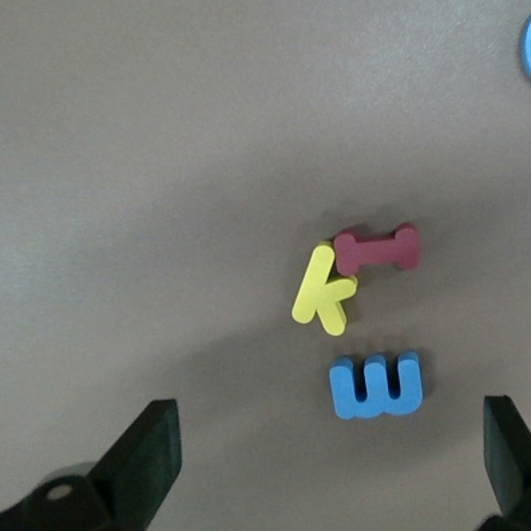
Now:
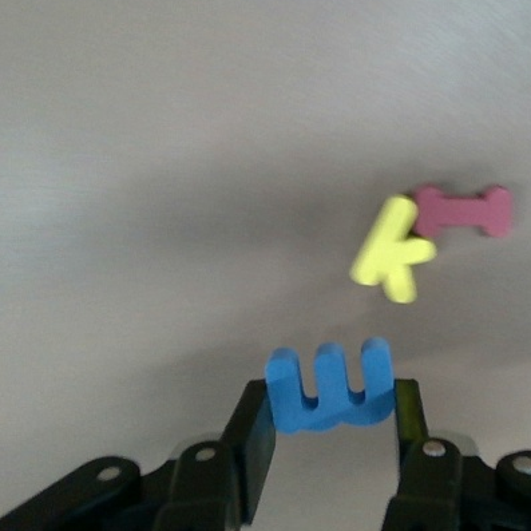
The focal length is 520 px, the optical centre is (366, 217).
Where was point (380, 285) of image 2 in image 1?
[318, 320]
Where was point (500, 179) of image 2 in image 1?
[409, 217]
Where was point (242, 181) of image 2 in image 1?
[188, 243]
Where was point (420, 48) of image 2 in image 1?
[323, 114]
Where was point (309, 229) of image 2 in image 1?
[250, 278]
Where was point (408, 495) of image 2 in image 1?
on the gripper
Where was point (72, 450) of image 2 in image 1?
hidden
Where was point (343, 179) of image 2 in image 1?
[273, 233]
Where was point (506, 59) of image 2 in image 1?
[398, 115]
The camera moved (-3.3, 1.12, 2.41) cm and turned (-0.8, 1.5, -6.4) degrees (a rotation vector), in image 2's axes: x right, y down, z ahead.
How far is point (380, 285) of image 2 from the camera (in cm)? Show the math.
In image 1: (318, 320)
Lens distortion: small
With the camera's turn undone = (318, 320) rotated by (0.8, -1.5, 6.4) degrees = (294, 306)
Shift in x = 294 - 380 = -86 px
Pixels from centre = 294 - 366 = -72 px
Depth = (focal length * move right - pixels from centre * move ahead) / shift = (520 * (-3.3) - (-72) * 2.41) / (-86) = (-1716 - (-173.52)) / (-86) = -1542.48 / (-86) = 17.9 cm
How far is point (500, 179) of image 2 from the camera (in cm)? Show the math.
In image 1: (409, 217)
Lens distortion: small
With the camera's turn undone = (409, 217) rotated by (0.8, -1.5, 6.4) degrees = (395, 214)
Shift in x = 395 - 500 = -105 px
Pixels from centre = 395 - 366 = 29 px
Depth = (focal length * move right - pixels from centre * move ahead) / shift = (520 * (-3.3) - 29 * 2.41) / (-105) = (-1716 - 69.89) / (-105) = -1785.89 / (-105) = 17.0 cm
